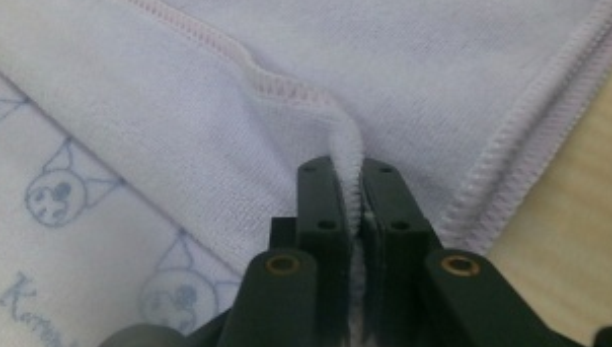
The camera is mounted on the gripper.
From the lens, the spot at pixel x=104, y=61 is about 162 millimeters away.
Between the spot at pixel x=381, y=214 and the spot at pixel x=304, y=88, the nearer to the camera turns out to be the spot at pixel x=381, y=214.
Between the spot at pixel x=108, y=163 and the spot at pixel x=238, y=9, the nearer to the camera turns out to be the spot at pixel x=108, y=163.
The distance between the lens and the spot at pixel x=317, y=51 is 139 millimeters.
